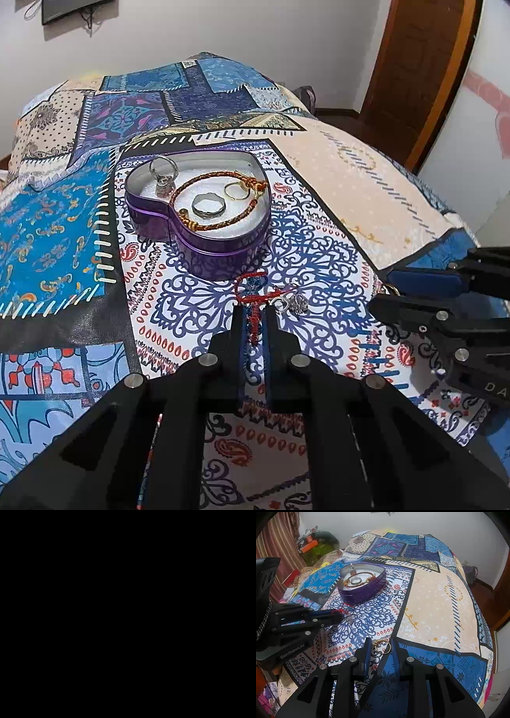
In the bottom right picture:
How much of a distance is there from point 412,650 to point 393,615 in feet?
0.206

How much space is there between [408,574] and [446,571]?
15.3cm

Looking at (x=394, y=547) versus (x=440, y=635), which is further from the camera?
(x=394, y=547)

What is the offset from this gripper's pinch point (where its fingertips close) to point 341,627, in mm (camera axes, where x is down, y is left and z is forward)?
(-20, 62, 15)

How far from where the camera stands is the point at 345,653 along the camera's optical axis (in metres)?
0.115

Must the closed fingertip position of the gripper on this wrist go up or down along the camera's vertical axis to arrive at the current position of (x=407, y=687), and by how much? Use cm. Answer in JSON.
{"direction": "down", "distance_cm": 3.4}

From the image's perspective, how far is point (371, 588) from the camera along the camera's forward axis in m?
0.166

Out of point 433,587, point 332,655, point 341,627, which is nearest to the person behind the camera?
point 332,655

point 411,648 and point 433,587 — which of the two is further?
point 433,587

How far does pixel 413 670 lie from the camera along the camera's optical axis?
0.063 metres

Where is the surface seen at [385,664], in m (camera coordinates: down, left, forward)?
(0.054, -0.007, 0.101)

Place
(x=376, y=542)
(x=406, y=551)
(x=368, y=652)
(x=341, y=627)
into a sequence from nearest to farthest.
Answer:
(x=368, y=652) → (x=341, y=627) → (x=406, y=551) → (x=376, y=542)

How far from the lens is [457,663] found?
0.090m

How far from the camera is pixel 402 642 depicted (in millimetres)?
122

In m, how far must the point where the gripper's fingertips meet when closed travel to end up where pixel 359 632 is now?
0.033

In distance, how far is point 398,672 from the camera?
6.7cm

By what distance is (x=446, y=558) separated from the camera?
0.375 metres

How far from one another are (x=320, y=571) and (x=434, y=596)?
36.9cm

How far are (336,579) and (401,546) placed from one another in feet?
1.511

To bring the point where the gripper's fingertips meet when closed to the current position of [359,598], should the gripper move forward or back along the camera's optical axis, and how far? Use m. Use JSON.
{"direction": "forward", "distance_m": 0.036}

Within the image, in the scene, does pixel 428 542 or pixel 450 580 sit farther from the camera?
pixel 428 542

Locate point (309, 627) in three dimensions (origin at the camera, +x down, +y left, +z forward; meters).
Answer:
(0.014, 0.084, 0.096)

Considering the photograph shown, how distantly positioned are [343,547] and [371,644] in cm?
188.9

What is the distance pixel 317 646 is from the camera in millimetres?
125

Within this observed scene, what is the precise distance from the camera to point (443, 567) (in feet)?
0.817

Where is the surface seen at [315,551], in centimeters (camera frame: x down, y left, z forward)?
(-102.4, 100.3, 101.8)

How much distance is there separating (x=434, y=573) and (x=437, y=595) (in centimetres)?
9.3
